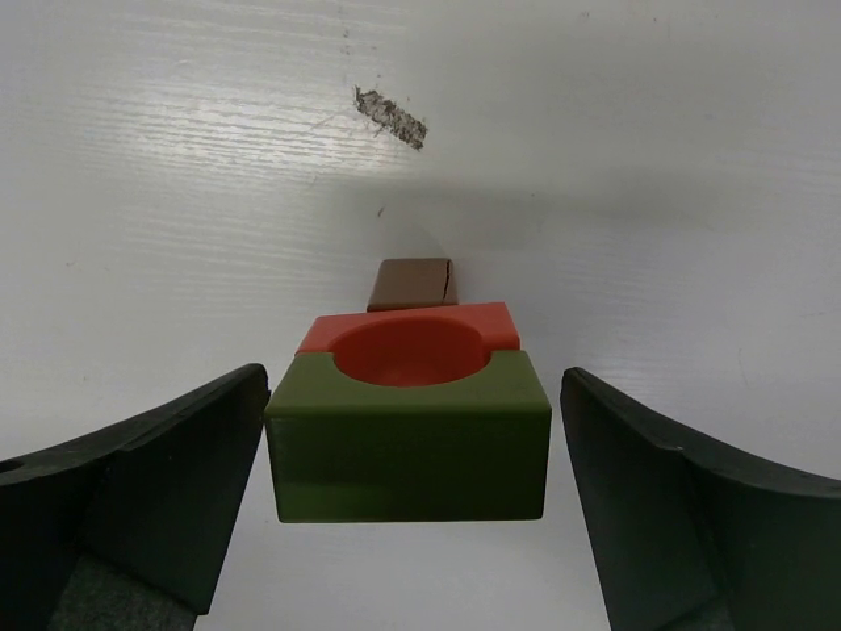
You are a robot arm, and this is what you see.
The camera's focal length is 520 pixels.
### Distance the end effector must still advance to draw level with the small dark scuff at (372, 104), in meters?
0.105 m.

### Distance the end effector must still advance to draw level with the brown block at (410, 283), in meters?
0.045 m.

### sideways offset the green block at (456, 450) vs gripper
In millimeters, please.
Right by 11 mm.

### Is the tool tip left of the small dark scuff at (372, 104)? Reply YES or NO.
NO.

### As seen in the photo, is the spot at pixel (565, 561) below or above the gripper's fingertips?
Below.

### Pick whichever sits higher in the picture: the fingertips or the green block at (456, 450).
The fingertips.

